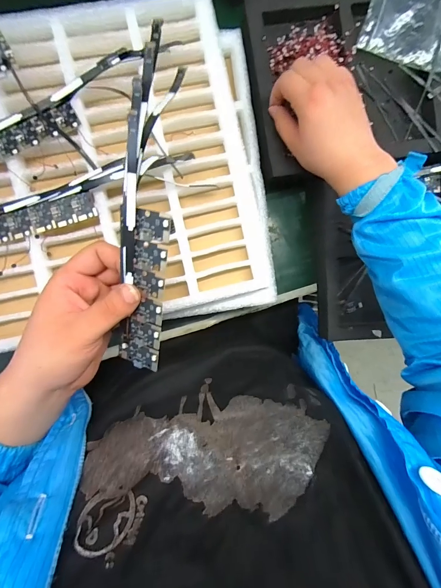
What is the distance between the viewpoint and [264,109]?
1.201ft

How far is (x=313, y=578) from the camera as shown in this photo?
0.152 meters

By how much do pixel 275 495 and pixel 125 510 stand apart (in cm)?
9.5

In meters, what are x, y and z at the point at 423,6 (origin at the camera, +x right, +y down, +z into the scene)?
(0.262, -0.371, 0.378)

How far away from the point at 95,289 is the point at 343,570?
24.5 centimetres

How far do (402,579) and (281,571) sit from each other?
0.201 ft

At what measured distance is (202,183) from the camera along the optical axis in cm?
33.4

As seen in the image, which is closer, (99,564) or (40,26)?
(99,564)

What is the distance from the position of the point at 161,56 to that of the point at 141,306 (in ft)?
0.916

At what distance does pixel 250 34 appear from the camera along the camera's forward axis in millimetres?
365

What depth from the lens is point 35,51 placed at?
1.027 ft

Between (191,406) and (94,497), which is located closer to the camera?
(94,497)

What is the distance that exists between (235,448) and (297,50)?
46.1 centimetres

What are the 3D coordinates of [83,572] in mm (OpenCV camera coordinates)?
(-74, 150, 158)

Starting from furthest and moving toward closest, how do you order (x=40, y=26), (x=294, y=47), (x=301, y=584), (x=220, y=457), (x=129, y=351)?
(x=294, y=47), (x=40, y=26), (x=129, y=351), (x=220, y=457), (x=301, y=584)

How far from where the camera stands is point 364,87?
40.1cm

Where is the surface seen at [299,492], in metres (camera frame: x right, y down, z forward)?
(0.051, 0.129, 0.191)

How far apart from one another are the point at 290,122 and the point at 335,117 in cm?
6.2

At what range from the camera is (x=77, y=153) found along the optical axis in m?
0.319

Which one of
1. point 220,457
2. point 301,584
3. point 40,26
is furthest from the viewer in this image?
point 40,26

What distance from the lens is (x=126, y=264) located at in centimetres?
22.2

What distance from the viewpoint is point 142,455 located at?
222 millimetres
